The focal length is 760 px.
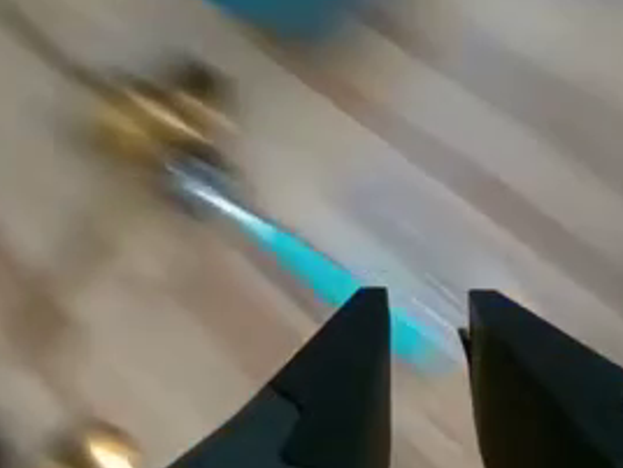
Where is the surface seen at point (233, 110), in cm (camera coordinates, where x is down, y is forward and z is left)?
(-6.9, 42.3, 4.3)

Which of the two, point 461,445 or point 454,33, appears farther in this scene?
point 454,33

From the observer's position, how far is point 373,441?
7.7 centimetres

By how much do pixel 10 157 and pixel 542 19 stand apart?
1.086 feet

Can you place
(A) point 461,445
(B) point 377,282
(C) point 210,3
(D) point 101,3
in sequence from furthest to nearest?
1. (D) point 101,3
2. (C) point 210,3
3. (B) point 377,282
4. (A) point 461,445

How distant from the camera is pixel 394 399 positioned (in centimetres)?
35.3

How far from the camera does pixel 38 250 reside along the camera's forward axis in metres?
0.457

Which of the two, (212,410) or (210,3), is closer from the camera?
(212,410)

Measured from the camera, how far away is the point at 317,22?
0.361 meters

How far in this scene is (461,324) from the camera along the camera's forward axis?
347 millimetres

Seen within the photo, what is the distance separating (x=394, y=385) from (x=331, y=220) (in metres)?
0.088

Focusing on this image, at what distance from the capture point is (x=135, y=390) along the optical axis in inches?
16.13

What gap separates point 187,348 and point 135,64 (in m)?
0.176

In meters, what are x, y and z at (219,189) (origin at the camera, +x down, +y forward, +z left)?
(-0.024, 0.411, 0.049)

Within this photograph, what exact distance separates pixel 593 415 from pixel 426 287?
11.47 inches

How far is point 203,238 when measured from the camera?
1.353ft

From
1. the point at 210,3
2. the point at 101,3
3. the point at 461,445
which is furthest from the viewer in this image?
the point at 101,3

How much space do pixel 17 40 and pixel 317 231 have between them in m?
0.261

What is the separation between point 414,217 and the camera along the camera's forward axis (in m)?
0.366

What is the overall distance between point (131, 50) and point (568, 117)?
0.265m

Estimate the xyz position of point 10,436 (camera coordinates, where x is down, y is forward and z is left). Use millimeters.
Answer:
(111, 436, 165)

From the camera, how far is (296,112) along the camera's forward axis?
40.6 cm

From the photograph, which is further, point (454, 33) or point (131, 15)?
point (131, 15)
